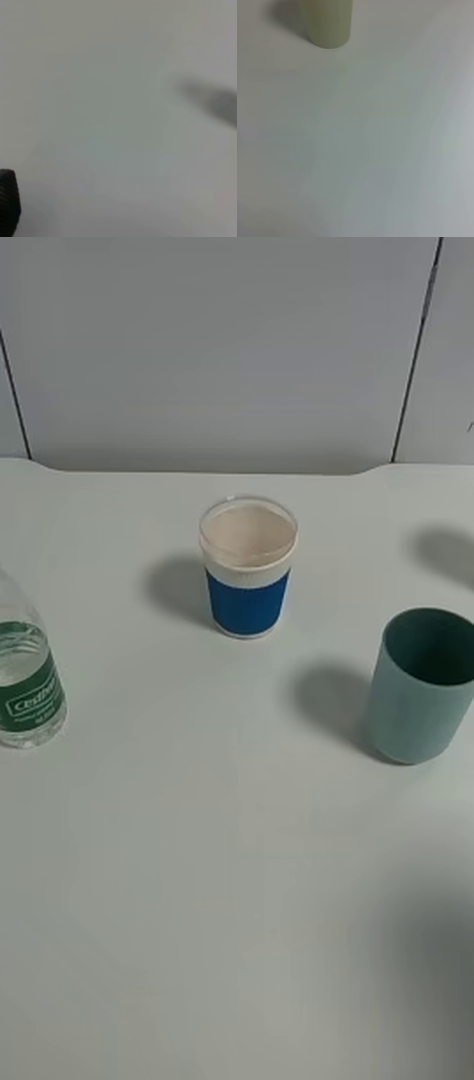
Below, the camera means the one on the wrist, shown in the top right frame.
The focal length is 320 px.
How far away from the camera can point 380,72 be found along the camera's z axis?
41.0 centimetres

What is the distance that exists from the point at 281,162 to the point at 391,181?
0.11 m

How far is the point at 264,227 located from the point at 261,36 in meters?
0.26

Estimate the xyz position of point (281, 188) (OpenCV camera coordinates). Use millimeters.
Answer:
(-71, 67, 313)

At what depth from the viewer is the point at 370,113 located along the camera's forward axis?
0.37 metres

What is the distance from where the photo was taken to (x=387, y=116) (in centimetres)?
37.0

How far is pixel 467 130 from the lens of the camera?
0.36 metres

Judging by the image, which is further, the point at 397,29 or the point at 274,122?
the point at 397,29

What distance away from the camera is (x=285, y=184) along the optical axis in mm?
316

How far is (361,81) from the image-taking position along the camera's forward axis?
40.0 centimetres

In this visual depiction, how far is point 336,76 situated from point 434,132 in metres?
0.14

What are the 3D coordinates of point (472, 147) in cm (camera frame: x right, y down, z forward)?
(12.8, 3.1, 34.8)

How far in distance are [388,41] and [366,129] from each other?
15.1cm

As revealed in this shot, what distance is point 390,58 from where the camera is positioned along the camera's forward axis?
0.42 meters

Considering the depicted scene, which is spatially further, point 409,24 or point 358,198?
point 409,24

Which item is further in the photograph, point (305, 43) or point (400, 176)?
point (305, 43)

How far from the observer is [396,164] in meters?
0.33

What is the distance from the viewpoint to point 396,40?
444 millimetres

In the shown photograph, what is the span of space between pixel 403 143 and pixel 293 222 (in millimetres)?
138

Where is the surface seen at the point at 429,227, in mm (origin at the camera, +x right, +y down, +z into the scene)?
(69, 100, 294)

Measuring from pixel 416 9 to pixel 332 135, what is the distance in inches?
9.92
